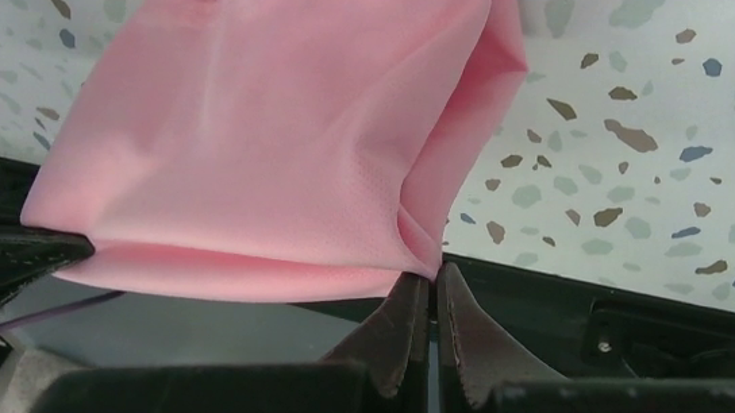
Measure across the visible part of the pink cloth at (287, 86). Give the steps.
Actual size ≈ 22.1 cm
Edge pixels: (85, 86), (518, 86)
Size in the image = 518 − 85 = 433 px
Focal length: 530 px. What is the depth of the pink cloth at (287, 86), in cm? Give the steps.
Depth = focal length × actual size ÷ size in the image = 530 × 22.1 ÷ 433 = 27.1 cm
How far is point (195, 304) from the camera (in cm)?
56.0
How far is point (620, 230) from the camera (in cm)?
32.8
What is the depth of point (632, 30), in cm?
24.6
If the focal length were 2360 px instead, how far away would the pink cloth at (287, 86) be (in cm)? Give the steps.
Depth = focal length × actual size ÷ size in the image = 2360 × 22.1 ÷ 433 = 120.5 cm
